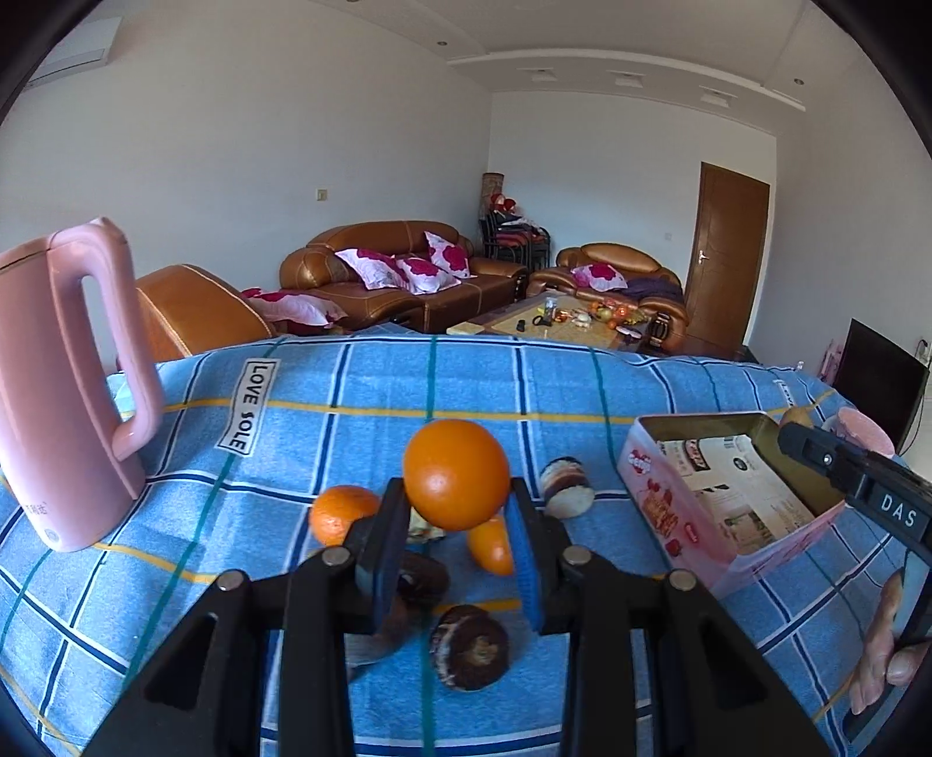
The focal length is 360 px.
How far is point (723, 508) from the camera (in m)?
0.226
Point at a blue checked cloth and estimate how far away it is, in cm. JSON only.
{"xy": [331, 432], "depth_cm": 26.6}
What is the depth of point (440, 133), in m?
2.958
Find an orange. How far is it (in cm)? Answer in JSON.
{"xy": [454, 466], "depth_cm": 10.3}
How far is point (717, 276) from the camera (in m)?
3.119
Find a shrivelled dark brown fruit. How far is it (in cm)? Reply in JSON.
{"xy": [467, 640], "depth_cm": 12.8}
